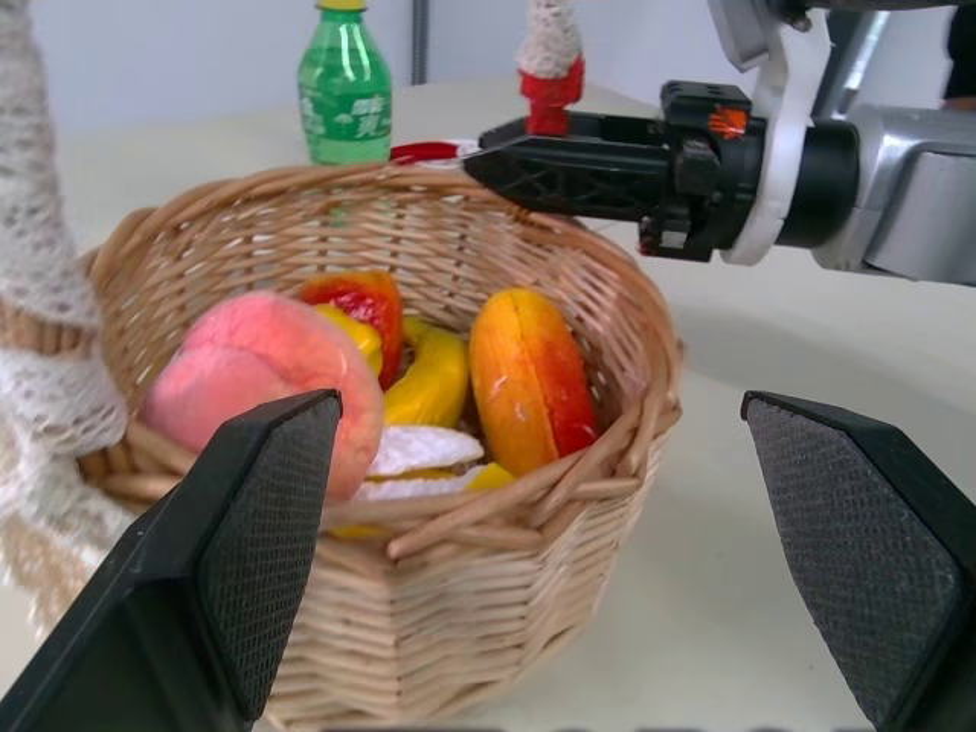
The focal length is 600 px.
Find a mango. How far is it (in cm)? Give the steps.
Location: (534, 400)
Edges: (474, 393), (583, 363)
Size in the image = sqrt((583 - 474)**2 + (393 - 363)**2) = 113 px
Actual size ~ 4.4 cm
Distance from the camera = focal length * actual size / size in the image = 600 * 4.4 / 113 = 23.4 cm
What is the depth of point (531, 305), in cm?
24.5
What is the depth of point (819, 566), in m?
0.083
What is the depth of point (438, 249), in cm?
28.6
